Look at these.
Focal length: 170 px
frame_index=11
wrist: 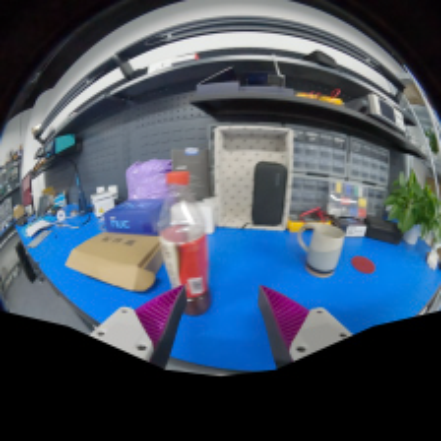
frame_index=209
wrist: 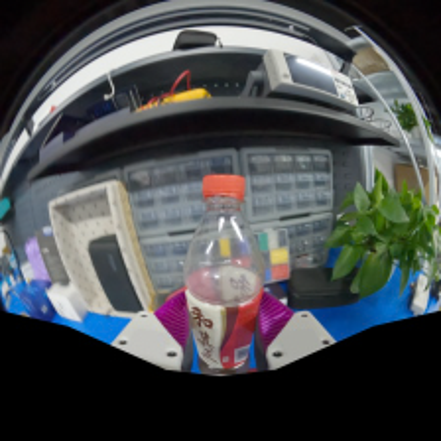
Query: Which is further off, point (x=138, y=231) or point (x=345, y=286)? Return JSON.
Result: {"value": "point (x=138, y=231)"}
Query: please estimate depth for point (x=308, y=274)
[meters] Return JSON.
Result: {"value_m": 0.377}
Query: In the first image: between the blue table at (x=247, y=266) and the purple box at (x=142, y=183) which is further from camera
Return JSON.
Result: {"value": "purple box"}
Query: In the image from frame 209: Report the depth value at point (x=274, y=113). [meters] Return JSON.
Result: {"value_m": 0.261}
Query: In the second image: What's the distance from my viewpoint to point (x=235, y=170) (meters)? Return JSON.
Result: {"value_m": 0.385}
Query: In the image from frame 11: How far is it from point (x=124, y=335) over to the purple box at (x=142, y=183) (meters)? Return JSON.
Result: {"value_m": 0.657}
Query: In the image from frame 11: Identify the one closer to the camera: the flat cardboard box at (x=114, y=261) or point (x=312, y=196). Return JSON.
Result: {"value": "flat cardboard box at (x=114, y=261)"}
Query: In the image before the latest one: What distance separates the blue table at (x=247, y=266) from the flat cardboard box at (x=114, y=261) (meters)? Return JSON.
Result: {"value_m": 0.298}
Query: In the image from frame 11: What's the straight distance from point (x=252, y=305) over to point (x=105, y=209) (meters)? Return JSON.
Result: {"value_m": 0.899}
